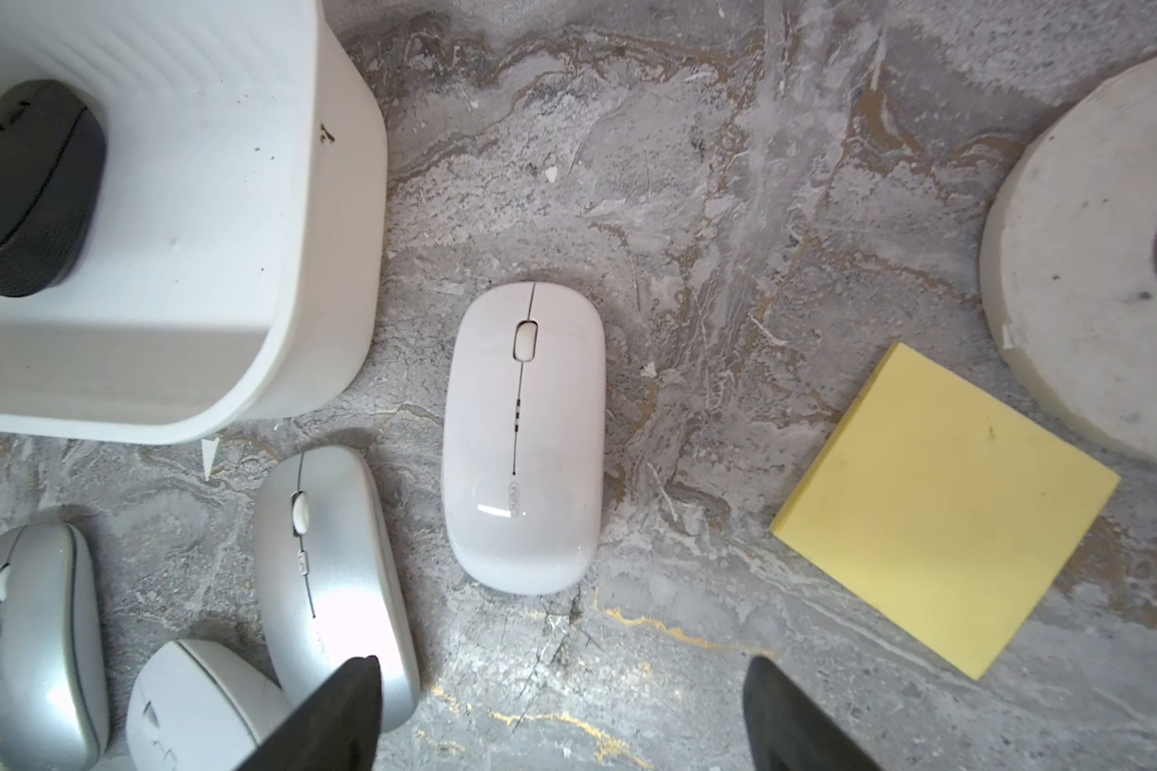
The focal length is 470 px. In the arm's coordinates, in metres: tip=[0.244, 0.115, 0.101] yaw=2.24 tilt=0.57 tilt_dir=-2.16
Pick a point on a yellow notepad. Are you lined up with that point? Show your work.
Yellow notepad: pixel (949, 509)
Spot straight below the gripper: (611, 569)
Error right in the picture: about 0.113 m
Error up in the picture: about 0.025 m
Picture right, in the arm's axes = (cos(yaw), sin(yaw)) = (cos(2.24), sin(2.24)) = (-0.620, 0.784)
Picture up, in the arm's axes = (-sin(yaw), cos(yaw)) = (-0.784, -0.620)
Move = error right * picture right + error up * picture up = 0.113 * (-0.620, 0.784) + 0.025 * (-0.784, -0.620) = (-0.090, 0.073) m
Target = tip + move = (0.244, 0.115) + (-0.090, 0.073) = (0.154, 0.188) m
Distance to move = sqrt((-0.090)^2 + 0.073^2) = 0.116 m
Lined up (within 0.02 m)? 0.116 >= 0.02, so no
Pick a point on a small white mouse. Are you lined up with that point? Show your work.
Small white mouse: pixel (197, 719)
Spot straight below the gripper: (611, 569)
Error right in the picture: about -0.164 m
Error up in the picture: about -0.057 m
Picture right, in the arm's axes = (cos(yaw), sin(yaw)) = (cos(2.24), sin(2.24)) = (-0.620, 0.784)
Picture up, in the arm's axes = (-sin(yaw), cos(yaw)) = (-0.784, -0.620)
Move = error right * picture right + error up * picture up = -0.164 * (-0.620, 0.784) + (-0.057) * (-0.784, -0.620) = (0.146, -0.093) m
Target = tip + move = (0.244, 0.115) + (0.146, -0.093) = (0.390, 0.022) m
Distance to move = sqrt(0.146^2 + (-0.093)^2) = 0.173 m
Lined up (within 0.02 m)? 0.173 >= 0.02, so no
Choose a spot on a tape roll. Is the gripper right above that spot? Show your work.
Tape roll: pixel (1094, 255)
Spot straight below the gripper: (611, 569)
Error right in the picture: about 0.156 m
Error up in the picture: about 0.102 m
Picture right, in the arm's axes = (cos(yaw), sin(yaw)) = (cos(2.24), sin(2.24)) = (-0.620, 0.784)
Picture up, in the arm's axes = (-sin(yaw), cos(yaw)) = (-0.784, -0.620)
Move = error right * picture right + error up * picture up = 0.156 * (-0.620, 0.784) + 0.102 * (-0.784, -0.620) = (-0.177, 0.059) m
Target = tip + move = (0.244, 0.115) + (-0.177, 0.059) = (0.067, 0.174) m
Distance to move = sqrt((-0.177)^2 + 0.059^2) = 0.187 m
Lined up (within 0.02 m)? 0.187 >= 0.02, so no
